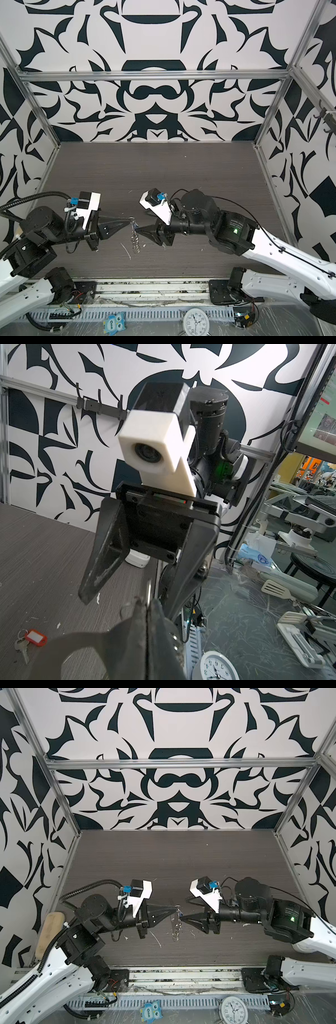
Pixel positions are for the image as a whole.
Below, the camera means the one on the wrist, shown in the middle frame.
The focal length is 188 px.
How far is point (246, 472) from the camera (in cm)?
26.7
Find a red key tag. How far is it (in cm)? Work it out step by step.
Location: (36, 636)
Endpoints: (26, 633), (45, 643)
Size in the image = √((45 - 26)² + (643 - 633)²) = 21 px
True size ≈ 4.6 cm
Distance from the camera = focal length × true size / size in the image = 188 × 4.6 / 21 = 41.2 cm
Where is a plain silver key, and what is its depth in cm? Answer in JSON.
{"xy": [23, 649], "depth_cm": 37.1}
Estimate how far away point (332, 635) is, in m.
0.571
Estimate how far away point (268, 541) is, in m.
0.829
